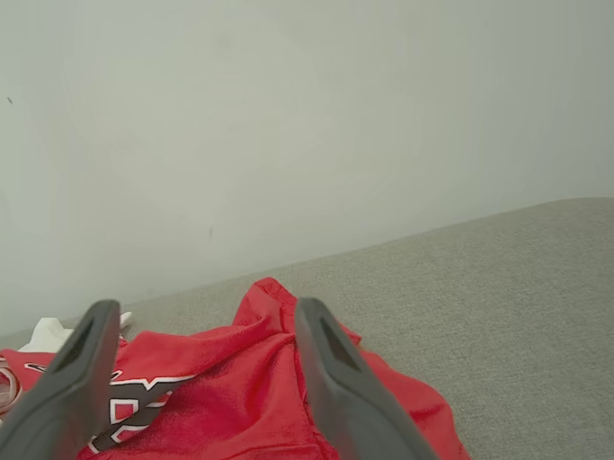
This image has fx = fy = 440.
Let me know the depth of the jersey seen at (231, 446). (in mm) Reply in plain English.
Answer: In this image, the depth of the jersey seen at (231, 446) is roughly 219mm.
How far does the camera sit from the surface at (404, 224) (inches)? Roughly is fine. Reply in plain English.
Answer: The estimated depth of the surface at (404, 224) from the camera is 24in.
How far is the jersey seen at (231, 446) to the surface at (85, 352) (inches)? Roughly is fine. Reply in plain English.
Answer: The segment joining the jersey seen at (231, 446) and the surface at (85, 352) has a length of 6in.
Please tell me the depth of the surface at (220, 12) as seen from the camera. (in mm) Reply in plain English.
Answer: The z-distance from the camera to the surface at (220, 12) is 487mm.
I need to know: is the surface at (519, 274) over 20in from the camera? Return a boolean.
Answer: False
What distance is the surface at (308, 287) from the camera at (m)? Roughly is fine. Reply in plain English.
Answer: From the lens, the surface at (308, 287) is about 0.41m away.
